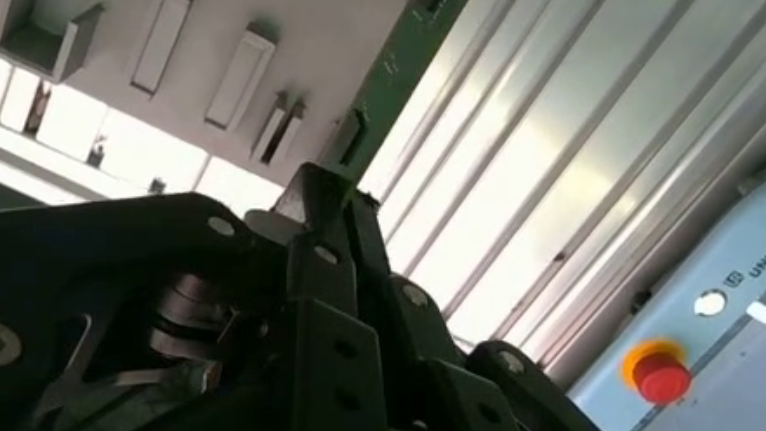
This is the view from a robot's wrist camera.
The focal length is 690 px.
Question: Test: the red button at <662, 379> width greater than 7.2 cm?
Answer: No.

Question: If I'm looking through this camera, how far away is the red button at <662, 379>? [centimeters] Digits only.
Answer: 39.3

